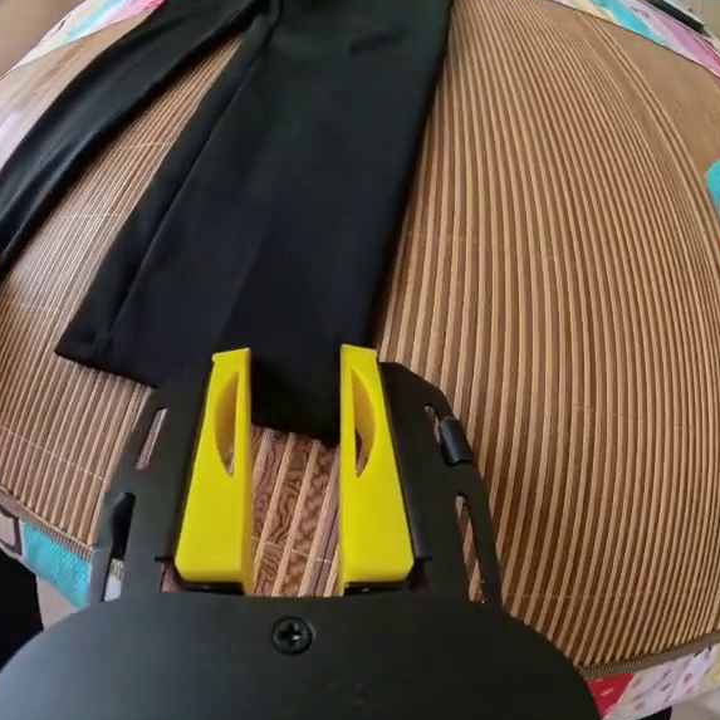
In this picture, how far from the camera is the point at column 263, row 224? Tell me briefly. Roughly 169 millimetres from the viewpoint.
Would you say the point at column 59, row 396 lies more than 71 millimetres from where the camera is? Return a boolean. True
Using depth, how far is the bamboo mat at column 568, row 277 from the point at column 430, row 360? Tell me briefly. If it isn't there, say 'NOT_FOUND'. 87 millimetres or so.
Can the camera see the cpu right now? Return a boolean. False
